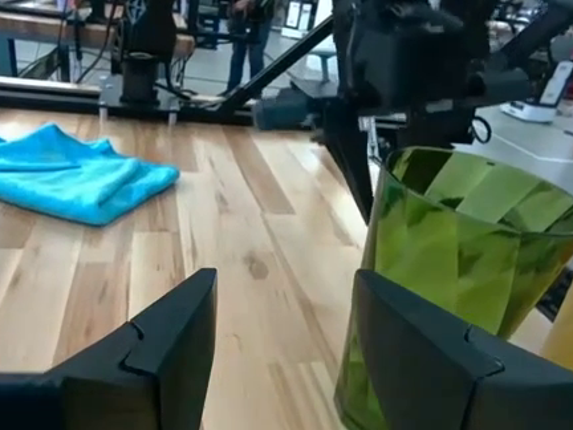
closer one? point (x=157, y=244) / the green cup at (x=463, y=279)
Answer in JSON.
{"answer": "green cup at (x=463, y=279)"}
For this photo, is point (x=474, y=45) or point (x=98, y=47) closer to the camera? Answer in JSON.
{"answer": "point (x=474, y=45)"}
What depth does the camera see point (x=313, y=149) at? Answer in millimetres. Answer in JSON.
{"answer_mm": 707}
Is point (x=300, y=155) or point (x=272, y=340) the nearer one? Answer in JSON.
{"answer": "point (x=272, y=340)"}
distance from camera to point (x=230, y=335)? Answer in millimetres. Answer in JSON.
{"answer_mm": 308}
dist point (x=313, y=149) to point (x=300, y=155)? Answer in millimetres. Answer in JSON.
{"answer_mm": 50}
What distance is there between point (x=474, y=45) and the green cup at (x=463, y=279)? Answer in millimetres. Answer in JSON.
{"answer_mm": 163}
